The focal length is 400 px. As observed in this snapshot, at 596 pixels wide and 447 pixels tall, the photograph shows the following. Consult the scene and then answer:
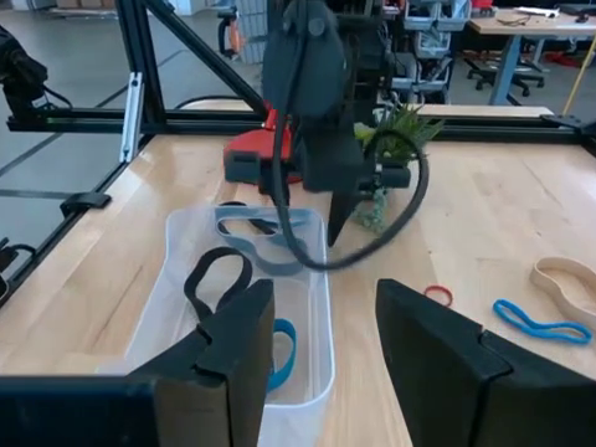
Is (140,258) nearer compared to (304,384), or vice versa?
(304,384)

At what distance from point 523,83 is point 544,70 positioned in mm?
285

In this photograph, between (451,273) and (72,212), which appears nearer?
(451,273)

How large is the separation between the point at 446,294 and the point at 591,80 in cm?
431.5

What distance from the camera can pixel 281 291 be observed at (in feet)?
1.28

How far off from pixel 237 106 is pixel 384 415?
64.8 centimetres

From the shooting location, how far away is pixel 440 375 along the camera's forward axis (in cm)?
7.3

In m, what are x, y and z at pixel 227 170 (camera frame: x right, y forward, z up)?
(-0.065, 0.372, 0.049)

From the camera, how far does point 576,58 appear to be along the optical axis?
156.29 inches

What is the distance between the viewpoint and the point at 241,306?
8.5 cm

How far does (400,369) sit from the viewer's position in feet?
0.30

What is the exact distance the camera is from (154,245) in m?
0.45

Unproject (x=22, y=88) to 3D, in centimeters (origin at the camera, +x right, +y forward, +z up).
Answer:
(-47.9, 68.1, 23.4)

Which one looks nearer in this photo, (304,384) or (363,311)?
(304,384)

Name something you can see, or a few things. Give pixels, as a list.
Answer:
- blue band [281, 352]
- black band [215, 279]

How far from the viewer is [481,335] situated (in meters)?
0.07

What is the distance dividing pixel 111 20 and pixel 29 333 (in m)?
6.00

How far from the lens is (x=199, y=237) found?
1.502 feet
